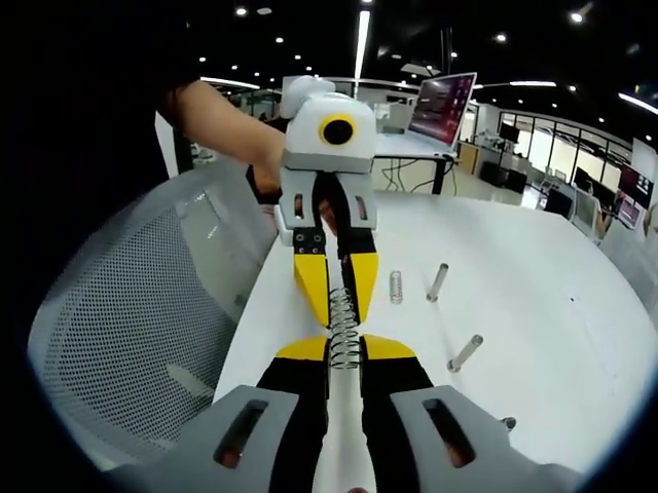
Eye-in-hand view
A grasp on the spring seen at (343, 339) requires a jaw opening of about 1.6 cm.
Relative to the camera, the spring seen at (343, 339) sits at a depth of 12.2 cm.
